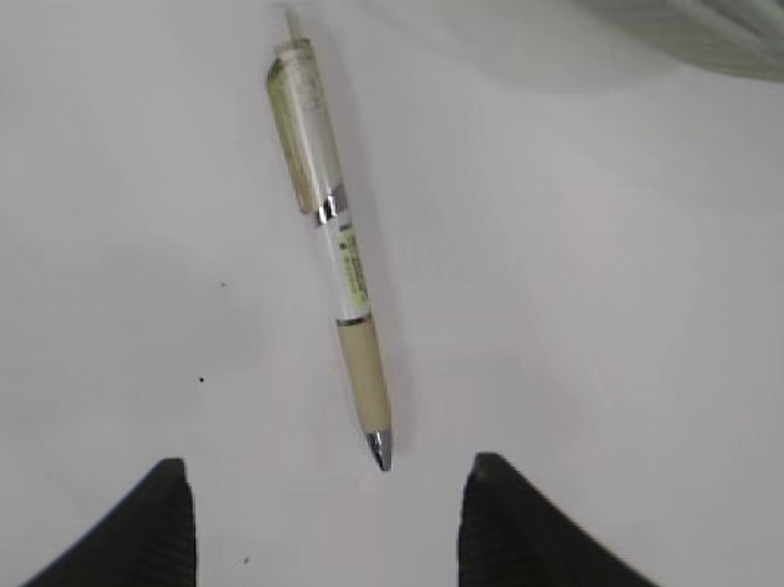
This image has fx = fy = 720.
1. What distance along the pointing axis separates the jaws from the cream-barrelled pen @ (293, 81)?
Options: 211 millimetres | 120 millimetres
120 millimetres
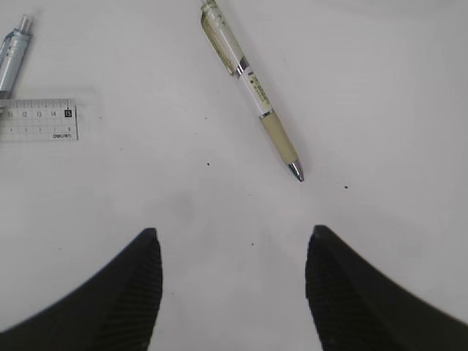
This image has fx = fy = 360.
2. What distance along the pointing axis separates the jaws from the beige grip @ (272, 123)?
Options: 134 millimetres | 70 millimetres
134 millimetres
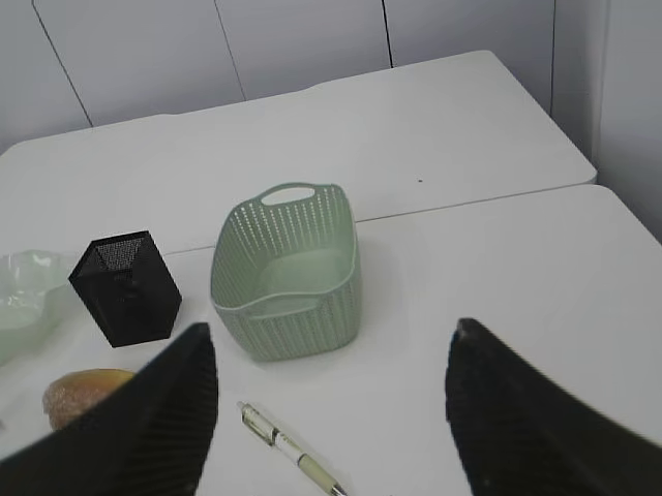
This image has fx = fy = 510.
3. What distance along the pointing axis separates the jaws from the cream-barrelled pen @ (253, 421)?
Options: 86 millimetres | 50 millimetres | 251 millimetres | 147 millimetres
251 millimetres
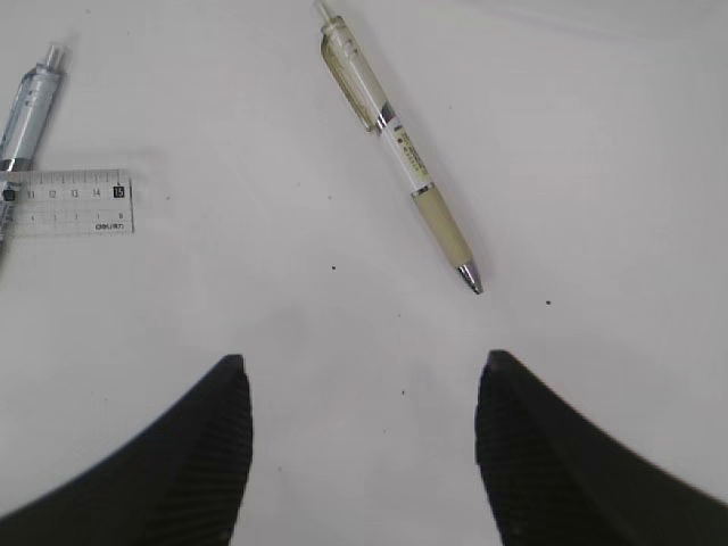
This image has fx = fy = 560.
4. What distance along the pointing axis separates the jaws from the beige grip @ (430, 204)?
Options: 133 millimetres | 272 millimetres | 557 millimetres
133 millimetres
